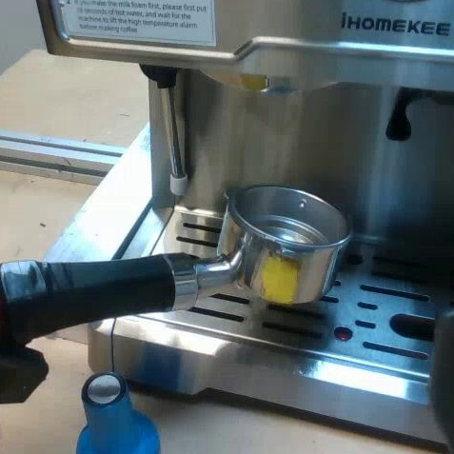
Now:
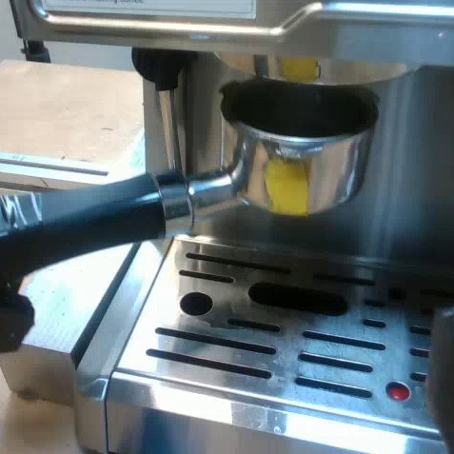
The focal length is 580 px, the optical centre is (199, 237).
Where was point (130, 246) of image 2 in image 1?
[138, 216]
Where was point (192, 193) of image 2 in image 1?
moved
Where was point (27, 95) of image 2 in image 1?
[53, 83]
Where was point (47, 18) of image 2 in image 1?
[68, 40]
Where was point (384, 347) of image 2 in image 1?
[337, 301]
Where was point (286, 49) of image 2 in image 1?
[241, 68]
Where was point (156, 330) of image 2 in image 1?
hidden
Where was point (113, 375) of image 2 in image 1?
hidden
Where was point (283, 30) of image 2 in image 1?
[236, 55]
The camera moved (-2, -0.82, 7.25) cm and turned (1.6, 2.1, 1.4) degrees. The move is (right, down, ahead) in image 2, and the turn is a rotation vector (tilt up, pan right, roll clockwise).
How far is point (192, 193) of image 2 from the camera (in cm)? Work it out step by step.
Match in image 1: it moved, so can't triangulate
Depth ~ 23.0 cm
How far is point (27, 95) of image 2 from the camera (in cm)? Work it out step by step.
Match in image 1: (53, 83)
Lens distortion: small
Corrected for the turn = (53, 83) rotated by (-1.6, -2.1, -1.4) degrees = (28, 103)
Disparity in y = 103 - 95 = 8 px, too small to triangulate
Depth ~ 68.2 cm
